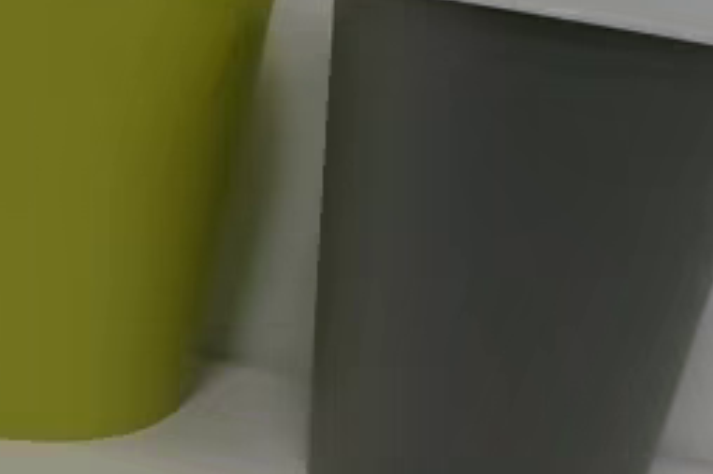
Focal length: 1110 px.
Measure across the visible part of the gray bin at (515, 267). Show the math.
True size ≈ 16.0 cm
Edge pixels: (321, 257), (694, 324)
Size in pixels = √((694 − 321)² + (324 − 257)²) = 379 px
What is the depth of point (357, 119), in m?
0.44
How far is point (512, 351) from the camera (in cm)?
43.3
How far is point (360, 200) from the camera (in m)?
0.45
